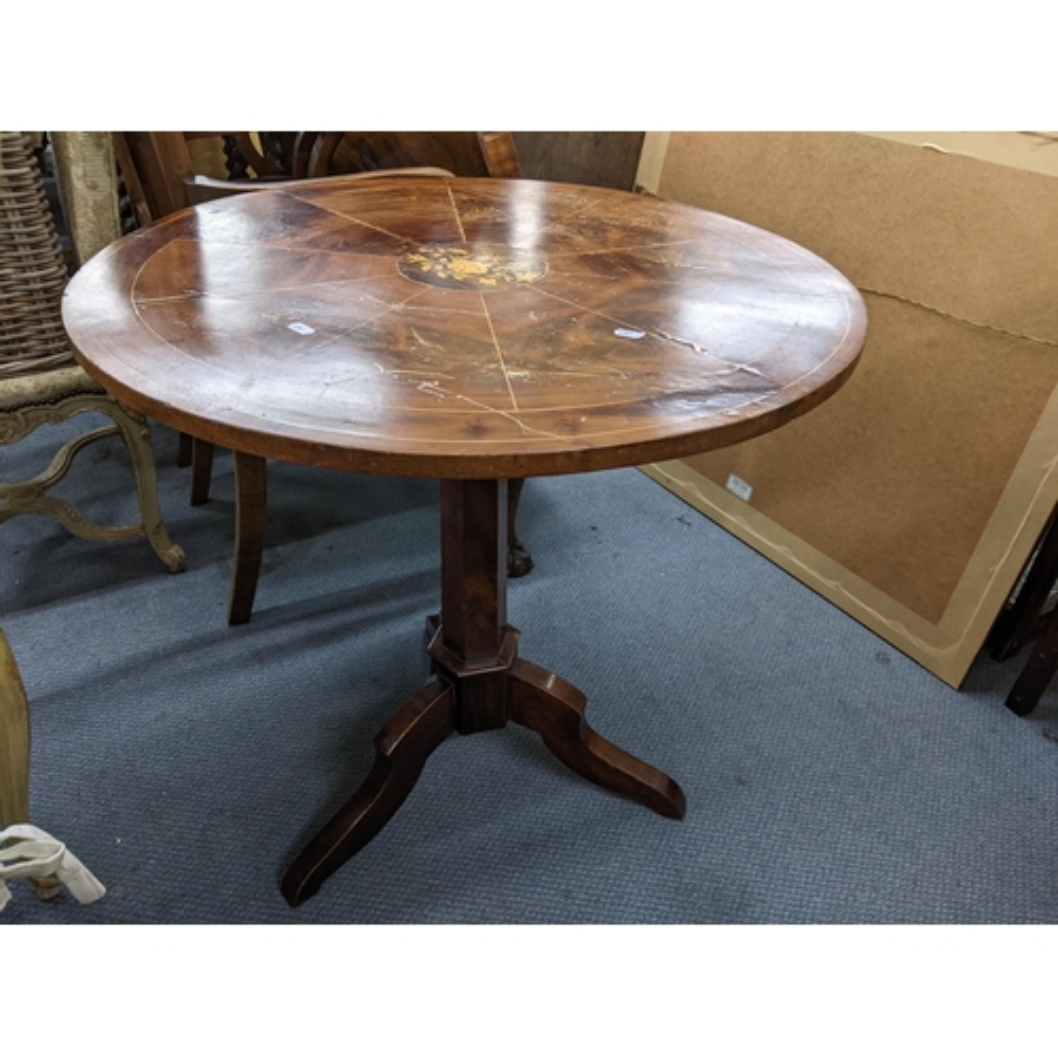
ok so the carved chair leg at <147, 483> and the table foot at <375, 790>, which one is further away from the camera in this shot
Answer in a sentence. The carved chair leg is farther.
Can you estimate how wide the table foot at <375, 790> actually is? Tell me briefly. About 0.05 metres.
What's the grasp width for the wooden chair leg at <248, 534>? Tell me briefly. Just about 0.04 metres.
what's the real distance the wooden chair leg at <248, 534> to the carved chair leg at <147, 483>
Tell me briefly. 0.20 metres or so.
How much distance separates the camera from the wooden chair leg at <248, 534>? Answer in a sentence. It's roughly 1.87 metres from the lens.
